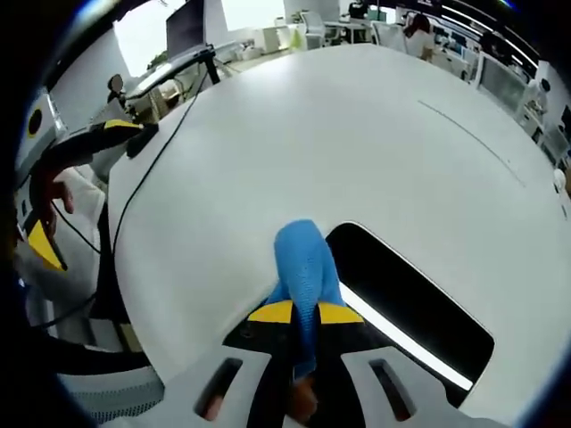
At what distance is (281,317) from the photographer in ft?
0.274

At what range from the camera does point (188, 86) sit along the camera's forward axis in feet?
2.216

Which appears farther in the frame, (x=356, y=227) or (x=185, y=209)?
(x=185, y=209)

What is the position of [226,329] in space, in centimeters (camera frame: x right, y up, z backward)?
(-5.6, -9.1, -12.6)

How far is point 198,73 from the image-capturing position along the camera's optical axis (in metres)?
0.631

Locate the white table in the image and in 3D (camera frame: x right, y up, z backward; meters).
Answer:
(357, 134), at (0.078, 0.106, -0.214)

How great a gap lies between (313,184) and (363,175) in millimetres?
53

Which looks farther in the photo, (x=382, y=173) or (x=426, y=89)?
(x=426, y=89)

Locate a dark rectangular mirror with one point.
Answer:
(419, 308)

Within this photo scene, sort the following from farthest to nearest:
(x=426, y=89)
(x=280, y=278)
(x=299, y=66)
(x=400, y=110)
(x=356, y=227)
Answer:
(x=299, y=66)
(x=426, y=89)
(x=400, y=110)
(x=356, y=227)
(x=280, y=278)

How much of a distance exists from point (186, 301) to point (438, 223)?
25.1cm

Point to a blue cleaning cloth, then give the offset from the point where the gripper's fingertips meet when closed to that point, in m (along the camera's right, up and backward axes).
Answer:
(303, 259), offset (-0.006, 0.028, 0.007)

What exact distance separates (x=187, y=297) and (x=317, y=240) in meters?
0.128

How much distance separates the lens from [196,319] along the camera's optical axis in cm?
13.2

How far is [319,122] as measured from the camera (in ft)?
0.758

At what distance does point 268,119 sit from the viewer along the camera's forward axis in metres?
0.248

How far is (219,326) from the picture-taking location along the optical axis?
0.420 feet

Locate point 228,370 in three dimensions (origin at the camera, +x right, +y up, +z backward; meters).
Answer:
(-0.024, -0.056, -0.048)

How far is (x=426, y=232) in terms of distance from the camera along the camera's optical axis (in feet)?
0.476
